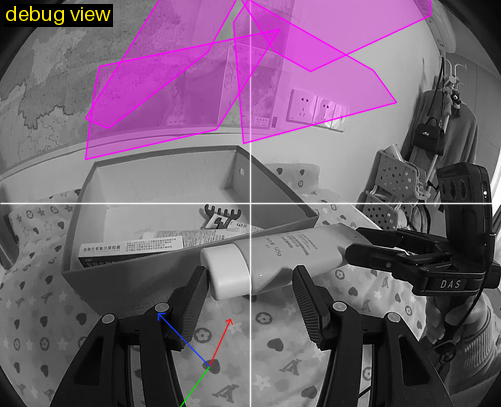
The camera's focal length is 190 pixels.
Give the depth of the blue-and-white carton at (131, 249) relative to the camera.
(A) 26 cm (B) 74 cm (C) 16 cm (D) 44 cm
(C) 16 cm
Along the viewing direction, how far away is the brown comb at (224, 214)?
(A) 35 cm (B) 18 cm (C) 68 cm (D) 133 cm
(A) 35 cm
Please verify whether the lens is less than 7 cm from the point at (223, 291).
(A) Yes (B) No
(B) No
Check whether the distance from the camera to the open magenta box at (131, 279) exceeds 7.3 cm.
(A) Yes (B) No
(A) Yes
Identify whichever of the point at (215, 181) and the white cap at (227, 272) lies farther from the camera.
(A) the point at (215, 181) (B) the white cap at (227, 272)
(A) the point at (215, 181)
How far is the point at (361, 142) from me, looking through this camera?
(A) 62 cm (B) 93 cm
(A) 62 cm
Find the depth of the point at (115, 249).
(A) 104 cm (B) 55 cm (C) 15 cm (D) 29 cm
(C) 15 cm
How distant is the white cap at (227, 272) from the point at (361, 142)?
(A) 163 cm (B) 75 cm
(B) 75 cm
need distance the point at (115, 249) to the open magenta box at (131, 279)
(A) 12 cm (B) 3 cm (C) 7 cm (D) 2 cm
(B) 3 cm
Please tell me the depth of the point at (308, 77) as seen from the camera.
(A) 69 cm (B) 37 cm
(B) 37 cm
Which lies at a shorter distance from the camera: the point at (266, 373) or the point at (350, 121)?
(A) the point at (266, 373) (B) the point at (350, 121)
(A) the point at (266, 373)
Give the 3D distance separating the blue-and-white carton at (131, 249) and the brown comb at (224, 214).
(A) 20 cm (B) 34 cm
(A) 20 cm
